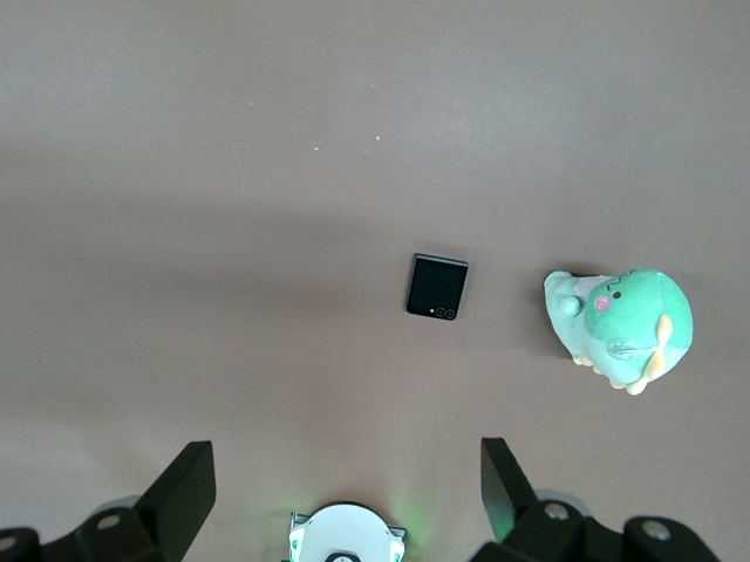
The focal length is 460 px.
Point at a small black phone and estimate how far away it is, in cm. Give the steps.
Position in the image: (438, 278)
Edge pixels: (431, 316), (441, 258)
Span in the image = √((441 − 431)² + (316 − 258)²) = 59 px
Real span ≈ 8.2 cm
Distance = focal length × real span ÷ span in the image = 460 × 8.2 ÷ 59 = 63.9 cm
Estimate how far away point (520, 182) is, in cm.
58.4
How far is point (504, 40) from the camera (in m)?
0.541
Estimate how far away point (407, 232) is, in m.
0.608
